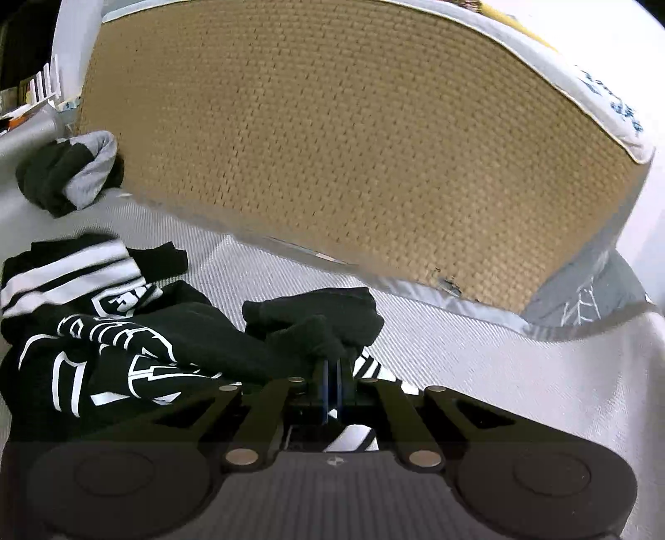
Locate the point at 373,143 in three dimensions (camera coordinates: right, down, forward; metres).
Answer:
(0.051, -0.153, 0.317)

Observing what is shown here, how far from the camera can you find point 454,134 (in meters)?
0.29

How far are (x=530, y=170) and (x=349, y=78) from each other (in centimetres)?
22.1

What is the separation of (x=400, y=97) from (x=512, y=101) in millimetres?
124

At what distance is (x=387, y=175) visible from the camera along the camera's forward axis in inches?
12.95

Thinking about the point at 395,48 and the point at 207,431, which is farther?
the point at 395,48

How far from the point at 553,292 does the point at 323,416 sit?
0.36 meters

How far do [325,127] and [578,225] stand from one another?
32.0 centimetres

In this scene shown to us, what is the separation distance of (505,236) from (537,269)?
61 mm

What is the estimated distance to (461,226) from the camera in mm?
329

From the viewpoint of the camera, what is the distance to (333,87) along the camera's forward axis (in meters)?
0.29

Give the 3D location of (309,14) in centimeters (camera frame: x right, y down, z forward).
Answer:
(-2.0, -29.3, 25.0)

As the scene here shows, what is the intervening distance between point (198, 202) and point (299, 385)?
0.41 metres

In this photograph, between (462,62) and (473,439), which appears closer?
(473,439)

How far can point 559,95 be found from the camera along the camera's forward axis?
0.23 metres

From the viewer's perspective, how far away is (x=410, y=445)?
5.7 centimetres

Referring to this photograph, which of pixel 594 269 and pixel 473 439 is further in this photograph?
pixel 594 269

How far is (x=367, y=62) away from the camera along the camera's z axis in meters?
0.28

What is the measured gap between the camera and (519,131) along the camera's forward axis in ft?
0.86

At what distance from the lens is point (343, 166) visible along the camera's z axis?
34.0cm

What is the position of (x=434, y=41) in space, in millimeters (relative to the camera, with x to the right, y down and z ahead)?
(112, -252, 242)
